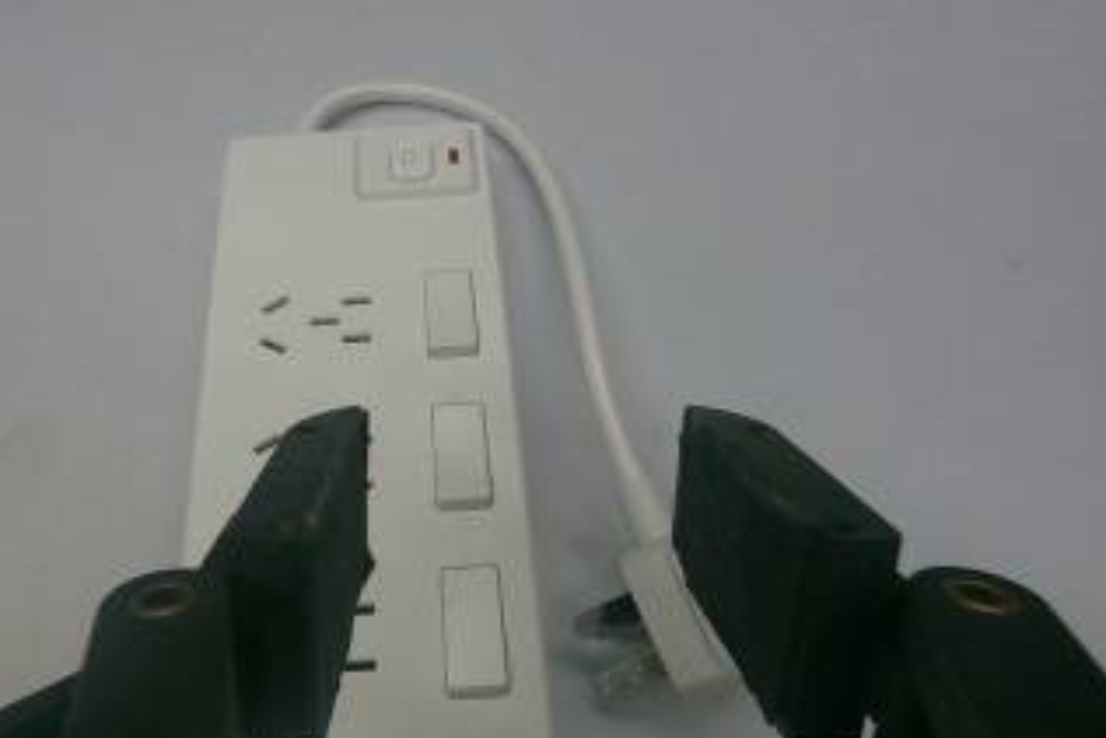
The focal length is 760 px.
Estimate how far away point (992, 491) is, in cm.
21.0
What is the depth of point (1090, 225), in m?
0.250
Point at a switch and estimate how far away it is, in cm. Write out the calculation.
Pixel: (477, 676)
Opposite edges: (472, 567), (478, 696)
Size in the image = √((478 - 472)² + (696 - 567)²) = 129 px
True size ≈ 2.9 cm
Depth = focal length · true size / size in the image = 760 · 2.9 / 129 = 17.1 cm
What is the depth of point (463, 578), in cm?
17.8
